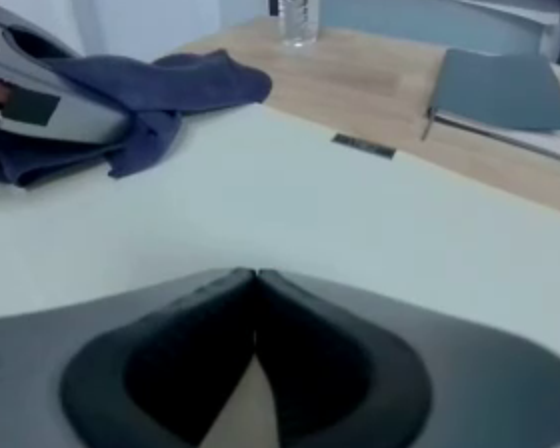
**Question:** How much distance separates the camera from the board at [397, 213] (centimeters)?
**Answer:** Approximately 15.6 cm.

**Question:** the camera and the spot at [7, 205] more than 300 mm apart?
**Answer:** no

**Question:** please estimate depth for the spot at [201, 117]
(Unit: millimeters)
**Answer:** Roughly 200 mm from the viewpoint.

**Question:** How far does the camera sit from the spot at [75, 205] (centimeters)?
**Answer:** 15.6 cm or so.

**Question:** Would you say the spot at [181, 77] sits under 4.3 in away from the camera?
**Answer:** no

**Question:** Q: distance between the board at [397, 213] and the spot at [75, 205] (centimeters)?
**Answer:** Somewhere around 17.7 cm.

